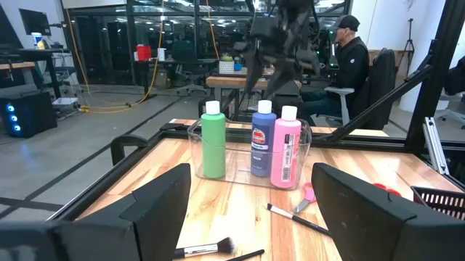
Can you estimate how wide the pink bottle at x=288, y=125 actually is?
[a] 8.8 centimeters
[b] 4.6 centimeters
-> [b] 4.6 centimeters
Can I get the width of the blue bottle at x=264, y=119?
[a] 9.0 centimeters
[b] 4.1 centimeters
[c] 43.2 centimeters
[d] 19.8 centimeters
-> [b] 4.1 centimeters
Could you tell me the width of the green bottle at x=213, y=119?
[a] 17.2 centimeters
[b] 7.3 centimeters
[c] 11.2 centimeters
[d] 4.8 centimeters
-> [d] 4.8 centimeters
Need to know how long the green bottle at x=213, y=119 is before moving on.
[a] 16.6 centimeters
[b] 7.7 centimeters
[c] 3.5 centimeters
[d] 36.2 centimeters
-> [a] 16.6 centimeters
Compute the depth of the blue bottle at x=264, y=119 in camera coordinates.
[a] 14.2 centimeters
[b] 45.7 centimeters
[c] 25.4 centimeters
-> [b] 45.7 centimeters
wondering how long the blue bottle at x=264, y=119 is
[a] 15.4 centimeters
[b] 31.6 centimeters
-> [a] 15.4 centimeters
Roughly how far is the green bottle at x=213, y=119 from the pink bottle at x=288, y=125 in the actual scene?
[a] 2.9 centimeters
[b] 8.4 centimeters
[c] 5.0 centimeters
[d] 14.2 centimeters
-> [d] 14.2 centimeters
